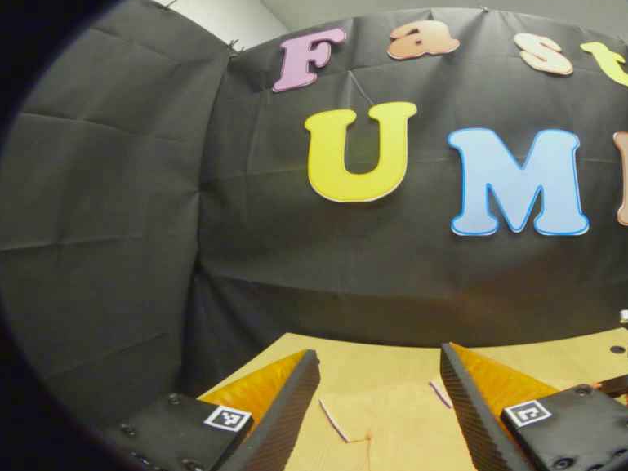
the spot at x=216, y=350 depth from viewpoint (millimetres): 1031
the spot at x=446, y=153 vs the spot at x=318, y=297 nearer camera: spot at x=446, y=153
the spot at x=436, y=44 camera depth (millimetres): 670
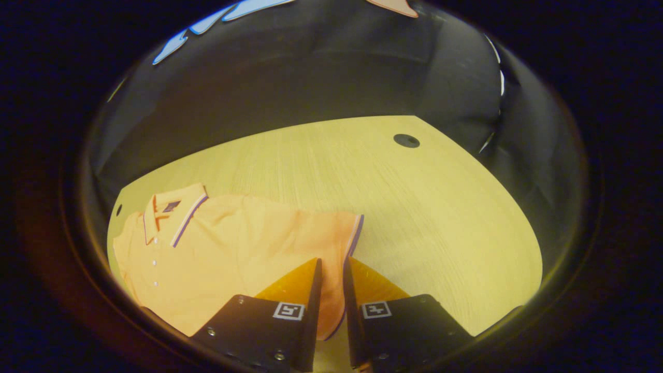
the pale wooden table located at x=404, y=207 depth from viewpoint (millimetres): 174
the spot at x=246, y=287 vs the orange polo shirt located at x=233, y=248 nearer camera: spot at x=246, y=287
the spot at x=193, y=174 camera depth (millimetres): 241
